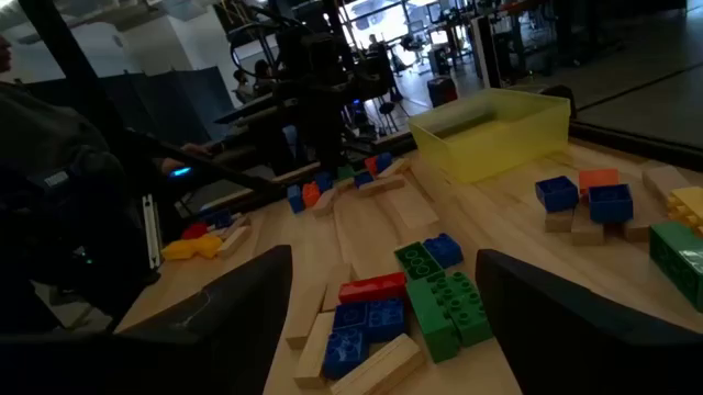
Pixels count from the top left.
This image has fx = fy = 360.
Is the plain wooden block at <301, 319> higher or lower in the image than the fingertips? lower
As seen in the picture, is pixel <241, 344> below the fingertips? yes
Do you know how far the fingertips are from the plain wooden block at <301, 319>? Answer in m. 0.271 m
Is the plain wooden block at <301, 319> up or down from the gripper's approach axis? down
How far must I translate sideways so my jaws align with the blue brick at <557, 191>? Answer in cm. 19.3 cm right
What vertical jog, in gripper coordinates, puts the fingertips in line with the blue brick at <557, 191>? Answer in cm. 6.3 cm down
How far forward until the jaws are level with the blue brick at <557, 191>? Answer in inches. 9.6 in
